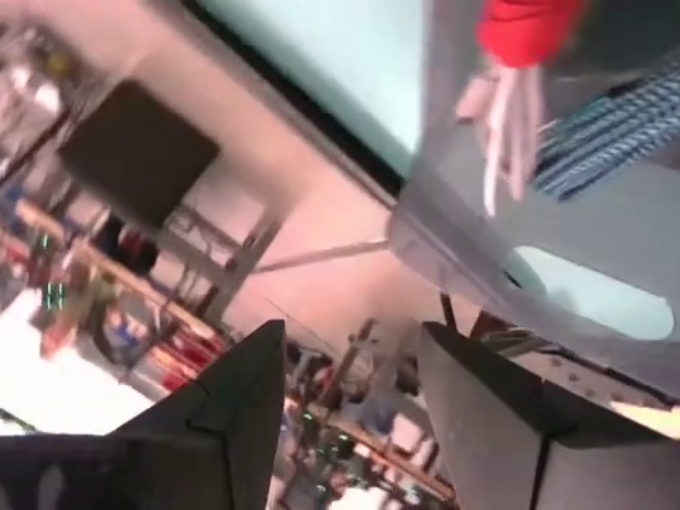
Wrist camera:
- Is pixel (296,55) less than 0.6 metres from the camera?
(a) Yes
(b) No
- a
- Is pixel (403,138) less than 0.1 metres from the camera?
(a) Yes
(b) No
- b
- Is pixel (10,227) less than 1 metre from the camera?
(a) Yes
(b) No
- b
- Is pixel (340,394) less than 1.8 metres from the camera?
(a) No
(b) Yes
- a
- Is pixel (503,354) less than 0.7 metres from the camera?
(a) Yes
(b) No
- a
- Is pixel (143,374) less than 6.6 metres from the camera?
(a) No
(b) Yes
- b
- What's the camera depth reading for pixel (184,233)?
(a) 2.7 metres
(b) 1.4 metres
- a
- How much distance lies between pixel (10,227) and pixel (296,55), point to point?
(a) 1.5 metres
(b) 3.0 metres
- b
